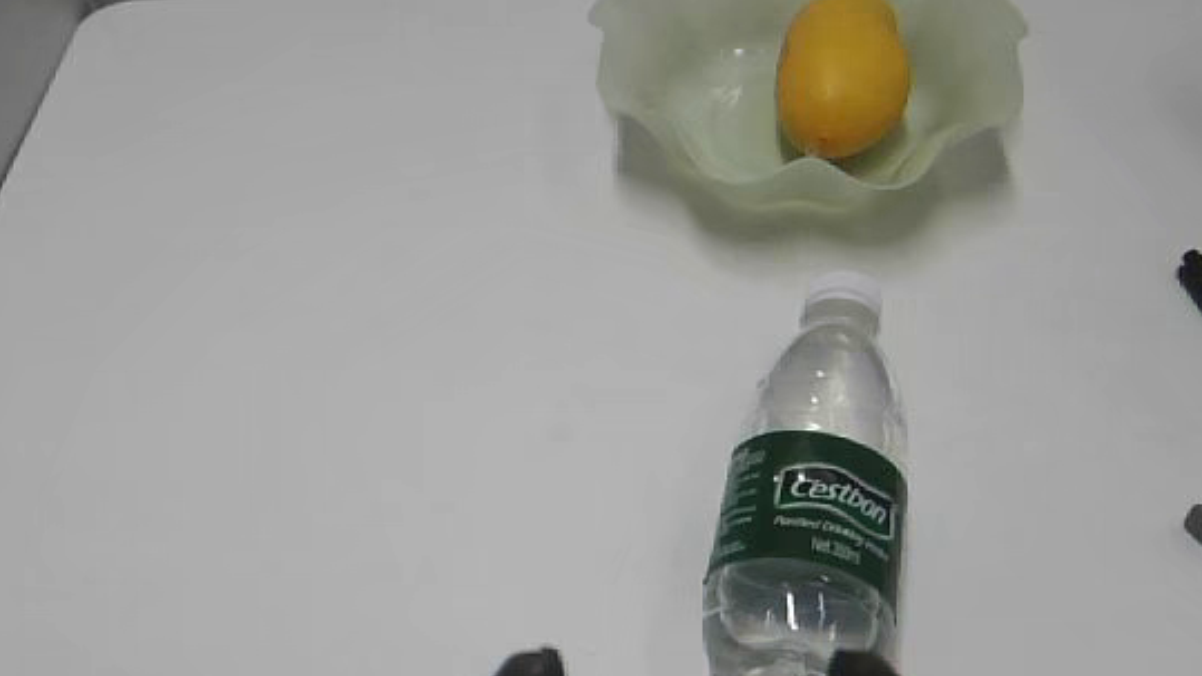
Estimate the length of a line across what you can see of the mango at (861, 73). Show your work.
Real size ≈ 6.1 cm
Edge pixels: (779, 73), (908, 73)
Size in pixels = 908 - 779 = 129 px
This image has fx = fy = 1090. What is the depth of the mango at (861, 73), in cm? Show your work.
Depth = focal length · real size / size in pixels = 1090 · 6.1 / 129 = 51.5 cm
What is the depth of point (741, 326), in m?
0.479
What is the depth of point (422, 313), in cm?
48.9
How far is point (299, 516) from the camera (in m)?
0.421
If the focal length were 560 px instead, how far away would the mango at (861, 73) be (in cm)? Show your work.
Depth = focal length · real size / size in pixels = 560 · 6.1 / 129 = 26.5 cm
